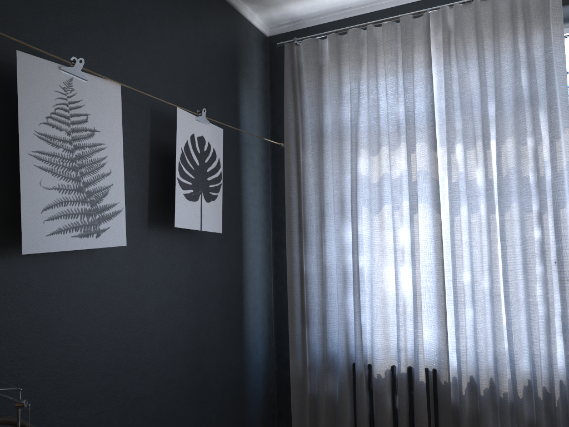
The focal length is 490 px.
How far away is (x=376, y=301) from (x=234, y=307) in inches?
32.6

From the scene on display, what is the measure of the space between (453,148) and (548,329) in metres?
1.05

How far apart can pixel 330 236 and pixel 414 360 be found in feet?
2.84

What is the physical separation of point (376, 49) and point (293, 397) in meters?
2.19

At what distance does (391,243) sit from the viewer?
114 inches

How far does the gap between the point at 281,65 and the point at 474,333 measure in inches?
84.1

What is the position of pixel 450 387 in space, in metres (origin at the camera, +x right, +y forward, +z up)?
(0.89, 2.64, -0.89)

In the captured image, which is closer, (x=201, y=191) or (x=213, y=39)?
(x=201, y=191)

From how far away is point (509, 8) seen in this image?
8.73 ft

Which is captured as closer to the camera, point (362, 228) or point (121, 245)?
point (121, 245)

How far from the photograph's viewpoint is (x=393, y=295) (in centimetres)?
287

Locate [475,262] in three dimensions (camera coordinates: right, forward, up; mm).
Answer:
(1015, 2620, -217)

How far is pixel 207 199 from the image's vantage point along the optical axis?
98.7 inches

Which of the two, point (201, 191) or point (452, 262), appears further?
point (452, 262)

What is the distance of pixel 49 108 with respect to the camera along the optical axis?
1.69 meters

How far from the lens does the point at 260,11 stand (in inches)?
128

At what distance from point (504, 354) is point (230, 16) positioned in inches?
98.1

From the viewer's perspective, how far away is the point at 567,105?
254 centimetres

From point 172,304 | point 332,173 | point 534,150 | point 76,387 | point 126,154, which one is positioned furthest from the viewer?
point 332,173

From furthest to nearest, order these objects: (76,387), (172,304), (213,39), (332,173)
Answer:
(332,173) → (213,39) → (172,304) → (76,387)

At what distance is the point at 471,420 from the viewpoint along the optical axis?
8.60 feet

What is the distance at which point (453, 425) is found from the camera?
2.66 m

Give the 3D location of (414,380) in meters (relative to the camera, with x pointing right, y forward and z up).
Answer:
(0.73, 2.79, -0.90)
